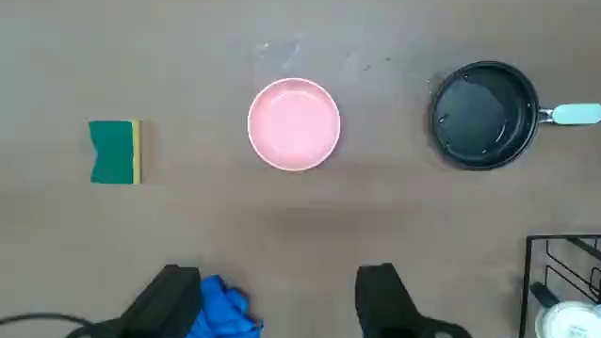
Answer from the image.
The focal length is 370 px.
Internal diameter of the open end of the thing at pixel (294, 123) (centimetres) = 12.7
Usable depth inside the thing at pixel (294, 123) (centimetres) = 3.9
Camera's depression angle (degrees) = 78
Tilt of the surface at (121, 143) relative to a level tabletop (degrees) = 3
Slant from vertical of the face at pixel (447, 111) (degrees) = 89
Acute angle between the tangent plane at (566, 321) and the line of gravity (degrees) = 84
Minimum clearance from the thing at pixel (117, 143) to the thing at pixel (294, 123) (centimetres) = 18.0
